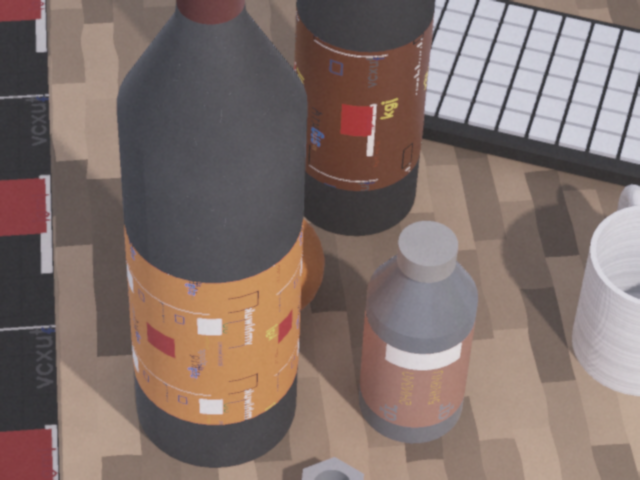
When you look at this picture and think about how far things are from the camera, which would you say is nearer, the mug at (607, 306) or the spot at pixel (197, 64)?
Comparing the mug at (607, 306) and the spot at pixel (197, 64), the smaller distance from the camera belongs to the spot at pixel (197, 64).
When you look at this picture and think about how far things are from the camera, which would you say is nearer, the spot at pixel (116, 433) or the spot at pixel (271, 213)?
Comparing the spot at pixel (116, 433) and the spot at pixel (271, 213), the smaller distance from the camera belongs to the spot at pixel (271, 213).
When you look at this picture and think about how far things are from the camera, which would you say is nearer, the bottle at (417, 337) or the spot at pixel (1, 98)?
Comparing the bottle at (417, 337) and the spot at pixel (1, 98), the smaller distance from the camera belongs to the bottle at (417, 337).
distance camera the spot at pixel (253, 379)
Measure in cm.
The estimated depth of the spot at pixel (253, 379) from the camera is 99 cm.
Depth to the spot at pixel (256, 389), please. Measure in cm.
The distance from the camera to the spot at pixel (256, 389) is 100 cm.
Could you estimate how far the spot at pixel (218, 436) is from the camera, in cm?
Looking through the camera, the spot at pixel (218, 436) is about 102 cm away.
